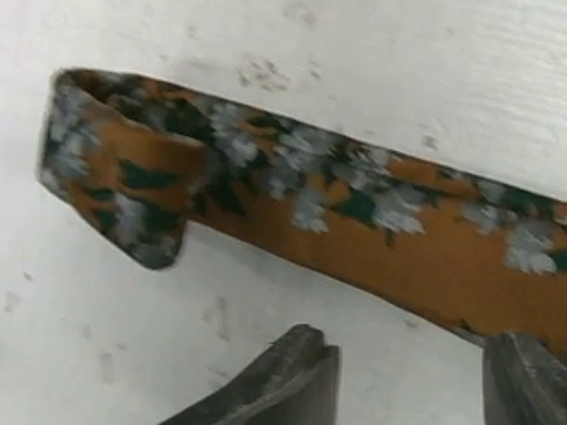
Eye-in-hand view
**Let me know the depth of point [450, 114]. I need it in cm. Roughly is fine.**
That's 21 cm.

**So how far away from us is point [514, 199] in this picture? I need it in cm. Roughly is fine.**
Around 19 cm.

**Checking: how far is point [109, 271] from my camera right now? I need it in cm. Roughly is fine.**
About 30 cm.

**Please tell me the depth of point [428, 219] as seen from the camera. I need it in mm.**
The camera is 198 mm from point [428, 219].

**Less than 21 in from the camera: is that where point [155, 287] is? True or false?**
True

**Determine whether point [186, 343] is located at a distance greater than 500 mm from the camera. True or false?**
False

